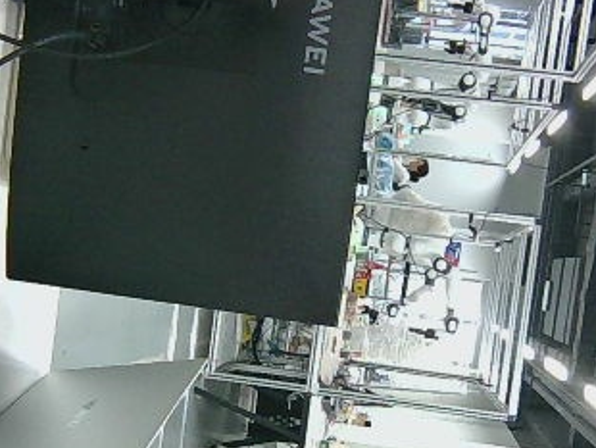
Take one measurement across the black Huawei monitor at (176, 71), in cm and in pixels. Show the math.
Actual size ~ 31.4 cm
Opposite edges: (20, 50), (366, 98)
Size in pixels = sqrt((366 - 20)**2 + (98 - 50)**2) = 349 px
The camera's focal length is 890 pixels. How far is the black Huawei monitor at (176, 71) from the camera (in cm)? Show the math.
Depth = focal length * actual size / size in pixels = 890 * 31.4 / 349 = 80.1 cm
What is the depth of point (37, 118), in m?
0.82
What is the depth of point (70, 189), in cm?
82.5
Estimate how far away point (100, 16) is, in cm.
78.8
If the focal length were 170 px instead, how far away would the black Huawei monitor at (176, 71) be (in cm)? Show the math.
Depth = focal length * actual size / size in pixels = 170 * 31.4 / 349 = 15.3 cm
